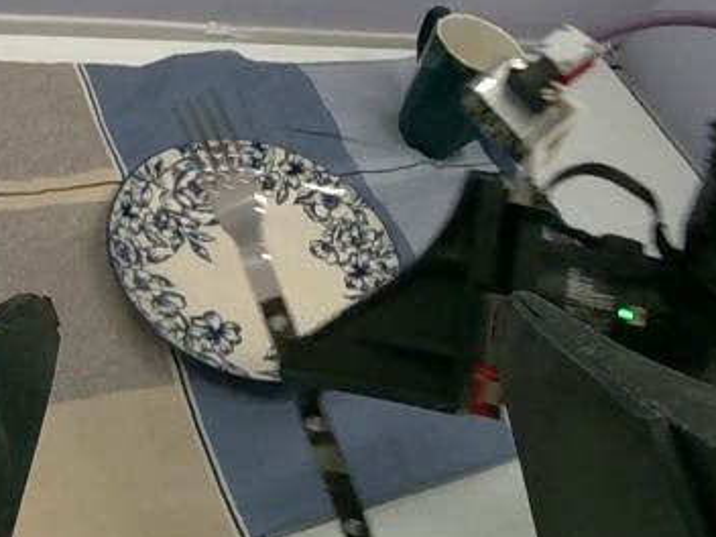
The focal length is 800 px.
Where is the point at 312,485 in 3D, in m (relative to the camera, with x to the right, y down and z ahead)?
(-0.028, 0.129, 0.485)

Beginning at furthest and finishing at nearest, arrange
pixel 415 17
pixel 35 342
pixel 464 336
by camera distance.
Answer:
pixel 415 17 → pixel 464 336 → pixel 35 342

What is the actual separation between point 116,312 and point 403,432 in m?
0.202

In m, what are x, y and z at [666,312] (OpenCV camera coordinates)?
(0.122, 0.017, 0.325)

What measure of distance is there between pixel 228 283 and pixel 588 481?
457 mm

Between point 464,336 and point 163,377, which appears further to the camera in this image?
point 163,377

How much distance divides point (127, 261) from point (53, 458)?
13.9 cm

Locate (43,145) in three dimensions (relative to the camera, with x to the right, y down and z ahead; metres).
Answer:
(-0.229, -0.089, 0.560)

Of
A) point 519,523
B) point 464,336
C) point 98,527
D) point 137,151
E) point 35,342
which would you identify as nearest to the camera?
point 35,342

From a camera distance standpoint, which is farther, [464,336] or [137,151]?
[137,151]

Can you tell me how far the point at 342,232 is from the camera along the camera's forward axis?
615 mm

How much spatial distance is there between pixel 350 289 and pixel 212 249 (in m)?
0.105

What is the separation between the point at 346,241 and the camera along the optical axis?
0.611 m

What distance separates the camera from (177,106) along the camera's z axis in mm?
632

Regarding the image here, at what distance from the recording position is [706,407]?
0.302 feet

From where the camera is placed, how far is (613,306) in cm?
32.4

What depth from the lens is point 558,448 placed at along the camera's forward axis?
0.120 metres

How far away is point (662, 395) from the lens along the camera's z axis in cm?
9.6

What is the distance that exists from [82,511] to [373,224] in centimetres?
30.2

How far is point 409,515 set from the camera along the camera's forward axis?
0.503m

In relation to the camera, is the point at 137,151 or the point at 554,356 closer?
the point at 554,356

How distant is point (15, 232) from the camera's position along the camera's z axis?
50.7cm

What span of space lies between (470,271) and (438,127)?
39.0cm
